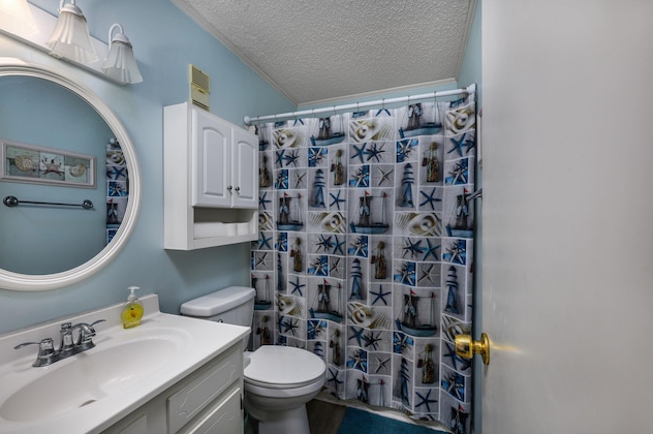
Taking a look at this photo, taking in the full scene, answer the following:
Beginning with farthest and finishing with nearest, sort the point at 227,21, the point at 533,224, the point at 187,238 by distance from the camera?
the point at 227,21 → the point at 187,238 → the point at 533,224

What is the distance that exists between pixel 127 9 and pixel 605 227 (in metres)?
1.76

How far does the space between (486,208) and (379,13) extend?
144cm

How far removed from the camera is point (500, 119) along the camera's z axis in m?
0.49

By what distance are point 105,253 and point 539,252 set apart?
1.42 metres

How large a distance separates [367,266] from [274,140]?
1.09 metres

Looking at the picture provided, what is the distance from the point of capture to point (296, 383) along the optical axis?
4.22 feet

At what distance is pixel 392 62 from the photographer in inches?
77.1

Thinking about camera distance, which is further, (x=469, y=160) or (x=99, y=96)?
(x=469, y=160)

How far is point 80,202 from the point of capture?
1.04 m

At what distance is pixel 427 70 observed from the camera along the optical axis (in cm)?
206

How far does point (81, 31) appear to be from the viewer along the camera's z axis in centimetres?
92

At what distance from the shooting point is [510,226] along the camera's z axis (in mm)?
433

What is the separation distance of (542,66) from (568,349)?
32cm

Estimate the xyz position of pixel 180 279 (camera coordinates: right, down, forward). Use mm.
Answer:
(-805, 344, 1438)

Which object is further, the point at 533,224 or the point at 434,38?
the point at 434,38

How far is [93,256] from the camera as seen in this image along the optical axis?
1.06 meters

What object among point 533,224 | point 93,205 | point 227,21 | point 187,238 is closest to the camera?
point 533,224

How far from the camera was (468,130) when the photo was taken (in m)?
1.40

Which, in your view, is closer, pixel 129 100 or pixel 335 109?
pixel 129 100

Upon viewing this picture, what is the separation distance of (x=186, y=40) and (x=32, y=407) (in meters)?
1.70

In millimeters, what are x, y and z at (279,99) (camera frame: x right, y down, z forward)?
(-427, -1060, 2375)

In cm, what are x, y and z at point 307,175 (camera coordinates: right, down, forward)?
(-13, -29, 180)
